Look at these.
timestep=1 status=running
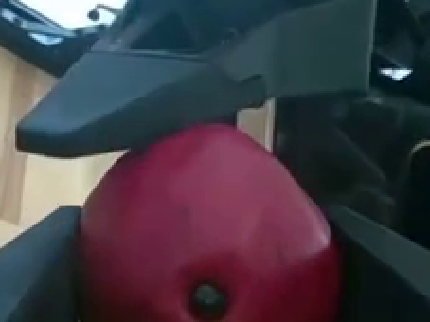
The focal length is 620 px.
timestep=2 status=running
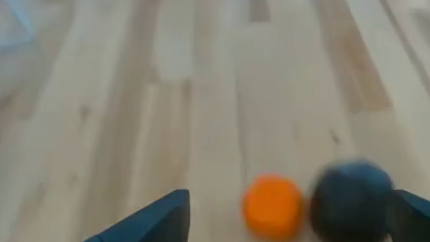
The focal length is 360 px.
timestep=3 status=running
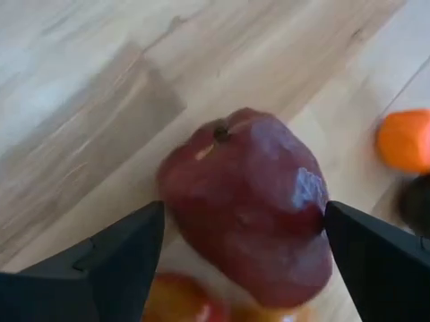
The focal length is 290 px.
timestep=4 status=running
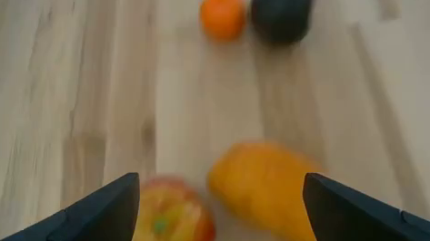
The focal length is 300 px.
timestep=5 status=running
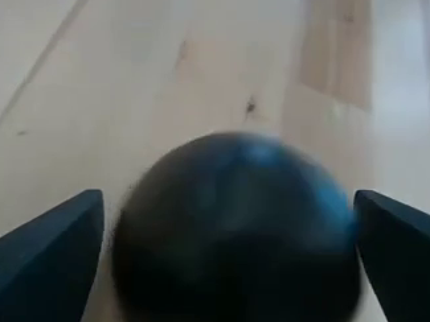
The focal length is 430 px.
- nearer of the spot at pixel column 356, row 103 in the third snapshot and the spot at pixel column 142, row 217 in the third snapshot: the spot at pixel column 142, row 217 in the third snapshot
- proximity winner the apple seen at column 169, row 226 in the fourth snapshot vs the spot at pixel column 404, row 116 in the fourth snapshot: the apple seen at column 169, row 226 in the fourth snapshot
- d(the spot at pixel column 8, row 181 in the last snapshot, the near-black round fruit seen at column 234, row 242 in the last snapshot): 0.072 meters
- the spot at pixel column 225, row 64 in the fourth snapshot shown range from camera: 0.274 meters
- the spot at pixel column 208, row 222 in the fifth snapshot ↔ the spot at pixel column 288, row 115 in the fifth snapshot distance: 0.096 meters
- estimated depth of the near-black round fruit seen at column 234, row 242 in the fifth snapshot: 0.088 meters
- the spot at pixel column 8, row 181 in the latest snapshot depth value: 0.121 meters
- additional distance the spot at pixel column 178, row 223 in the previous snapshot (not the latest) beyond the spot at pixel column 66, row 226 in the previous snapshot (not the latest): 0.105 meters
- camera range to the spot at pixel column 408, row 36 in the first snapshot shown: 0.216 meters
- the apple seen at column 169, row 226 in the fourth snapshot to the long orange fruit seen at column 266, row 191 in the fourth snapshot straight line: 0.061 meters
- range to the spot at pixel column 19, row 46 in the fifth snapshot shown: 0.142 meters
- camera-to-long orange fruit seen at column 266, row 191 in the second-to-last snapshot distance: 0.177 meters
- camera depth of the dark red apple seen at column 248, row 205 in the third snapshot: 0.099 meters
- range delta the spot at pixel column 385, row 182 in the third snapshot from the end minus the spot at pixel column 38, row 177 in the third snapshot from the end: 0.077 meters
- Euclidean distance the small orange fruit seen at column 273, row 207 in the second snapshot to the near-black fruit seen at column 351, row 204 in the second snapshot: 0.049 meters
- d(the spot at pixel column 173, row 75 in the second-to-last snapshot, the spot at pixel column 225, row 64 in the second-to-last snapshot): 0.049 meters
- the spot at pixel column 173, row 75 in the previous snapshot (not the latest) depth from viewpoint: 0.273 meters
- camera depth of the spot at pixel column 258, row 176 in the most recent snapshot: 0.096 meters
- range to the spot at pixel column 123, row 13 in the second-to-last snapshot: 0.309 meters
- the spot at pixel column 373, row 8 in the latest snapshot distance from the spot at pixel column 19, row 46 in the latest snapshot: 0.191 meters
